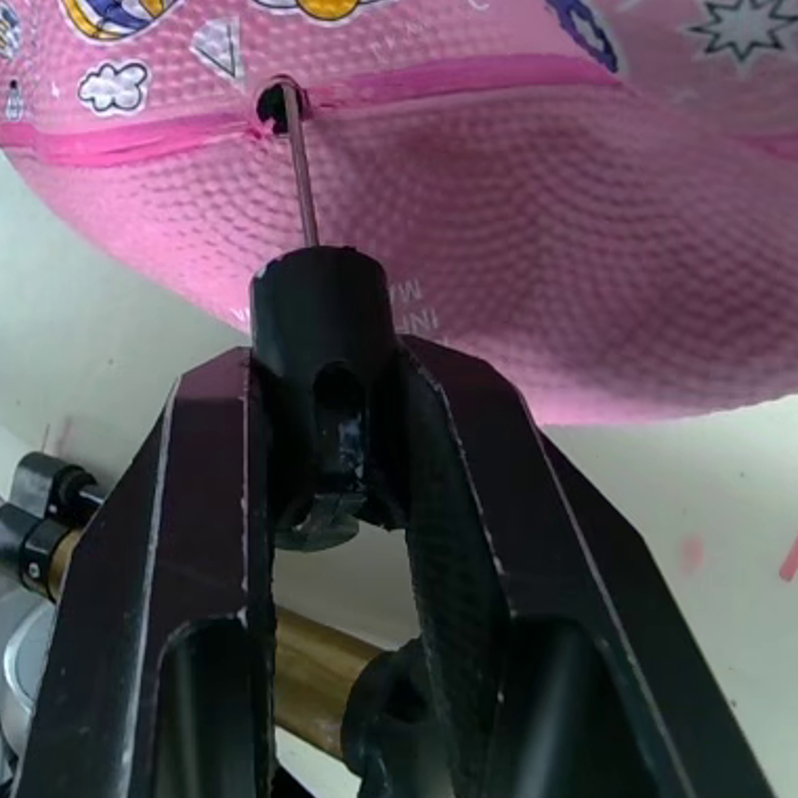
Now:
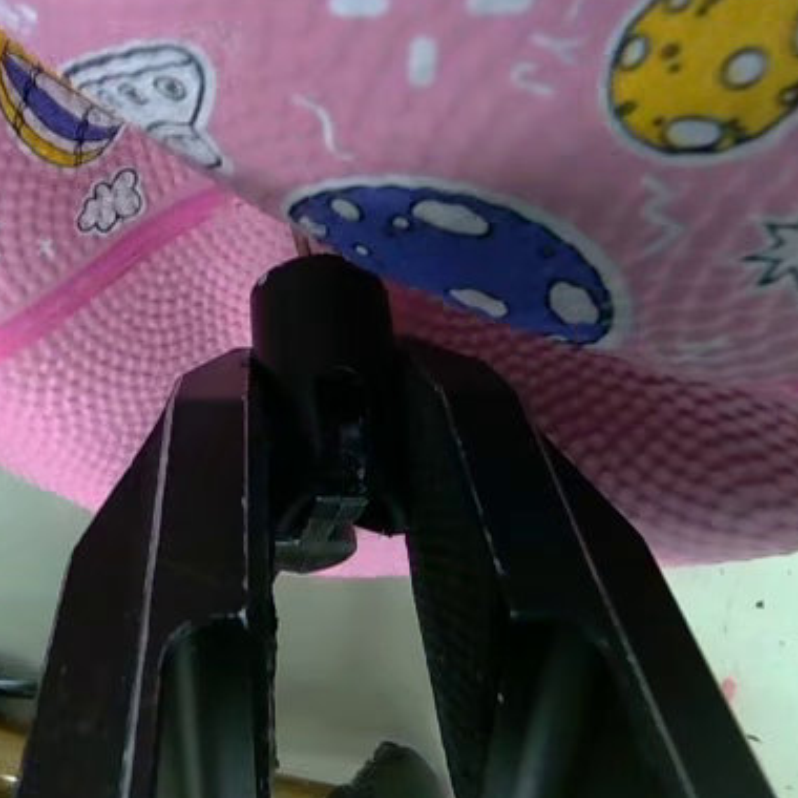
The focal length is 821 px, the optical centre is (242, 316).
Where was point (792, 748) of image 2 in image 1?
out of view
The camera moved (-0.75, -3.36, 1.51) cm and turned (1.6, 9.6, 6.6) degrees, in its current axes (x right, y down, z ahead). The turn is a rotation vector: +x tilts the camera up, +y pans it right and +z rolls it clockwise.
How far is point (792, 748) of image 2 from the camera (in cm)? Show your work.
Match in image 1: out of view, so can't triangulate
Depth ≈ 14.3 cm
